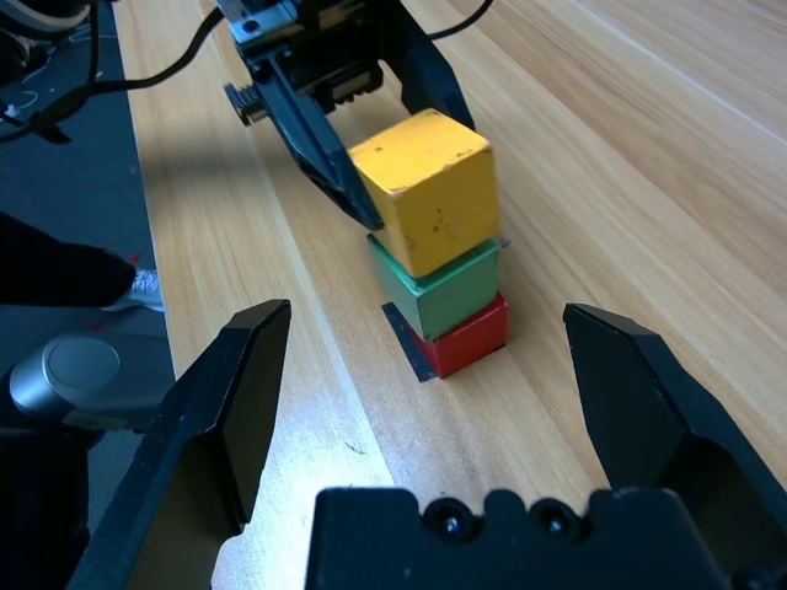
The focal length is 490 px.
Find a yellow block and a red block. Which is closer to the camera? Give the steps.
Yellow block: pixel (427, 169), depth ≈ 16.2 cm
Red block: pixel (480, 334), depth ≈ 23.2 cm
Compare the depths: 16.2 < 23.2
Closer to the camera: yellow block
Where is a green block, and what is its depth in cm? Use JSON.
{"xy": [435, 301], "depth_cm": 19.7}
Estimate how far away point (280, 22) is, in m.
0.18
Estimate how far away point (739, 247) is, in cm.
26.2
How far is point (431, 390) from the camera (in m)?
0.25
